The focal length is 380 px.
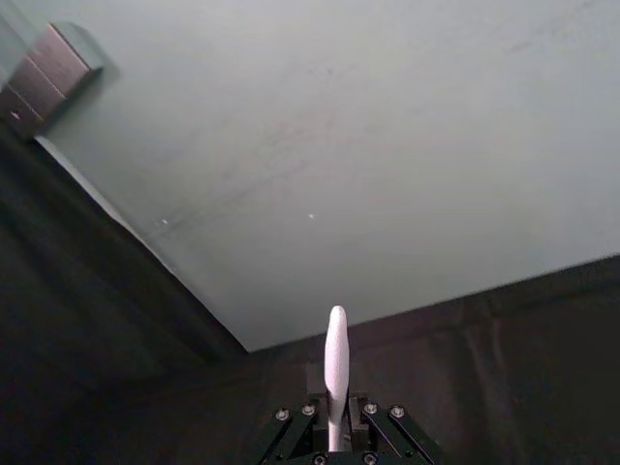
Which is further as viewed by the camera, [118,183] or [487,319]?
[118,183]

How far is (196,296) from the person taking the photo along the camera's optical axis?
0.988 metres

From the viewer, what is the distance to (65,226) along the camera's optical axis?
0.822 meters

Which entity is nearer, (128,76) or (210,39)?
(210,39)

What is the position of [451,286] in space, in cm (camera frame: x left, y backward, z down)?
(-29.3, -78.3, 10.9)

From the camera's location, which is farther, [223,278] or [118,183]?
[223,278]

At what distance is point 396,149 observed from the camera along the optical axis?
64.8cm

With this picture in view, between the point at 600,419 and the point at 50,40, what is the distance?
2.836 ft

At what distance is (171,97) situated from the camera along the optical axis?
2.270 feet

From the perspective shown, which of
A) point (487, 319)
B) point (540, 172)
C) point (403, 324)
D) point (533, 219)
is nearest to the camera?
point (487, 319)

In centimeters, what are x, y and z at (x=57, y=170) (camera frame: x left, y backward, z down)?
(54.3, -81.5, -13.6)

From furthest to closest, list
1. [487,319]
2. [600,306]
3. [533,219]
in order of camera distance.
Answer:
[533,219] > [487,319] > [600,306]

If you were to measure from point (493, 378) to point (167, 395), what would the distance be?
0.497 m

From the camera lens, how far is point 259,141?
701 mm

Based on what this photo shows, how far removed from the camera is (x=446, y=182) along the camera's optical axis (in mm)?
659

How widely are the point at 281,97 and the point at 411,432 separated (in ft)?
1.986

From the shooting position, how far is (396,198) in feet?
2.290

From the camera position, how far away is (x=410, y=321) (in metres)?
0.426

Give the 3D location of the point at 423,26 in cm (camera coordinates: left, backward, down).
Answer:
(-16.3, -53.9, -29.4)

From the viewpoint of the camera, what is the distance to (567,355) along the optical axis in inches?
11.87

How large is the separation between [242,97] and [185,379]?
1.580 feet

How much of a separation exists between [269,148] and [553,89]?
1.496ft

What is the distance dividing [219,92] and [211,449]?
54.9cm
